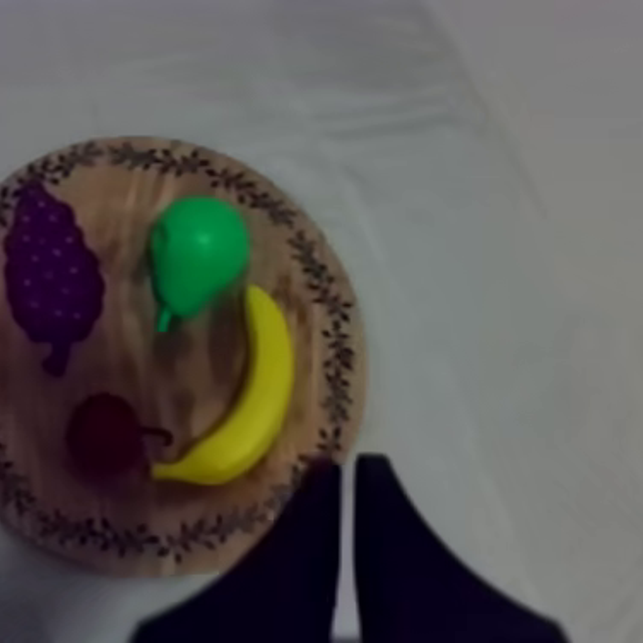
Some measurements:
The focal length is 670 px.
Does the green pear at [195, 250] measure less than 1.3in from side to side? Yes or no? no
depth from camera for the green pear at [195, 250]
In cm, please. 40.6cm
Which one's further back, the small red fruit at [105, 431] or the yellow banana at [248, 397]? the yellow banana
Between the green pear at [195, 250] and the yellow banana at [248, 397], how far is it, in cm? 9.8cm
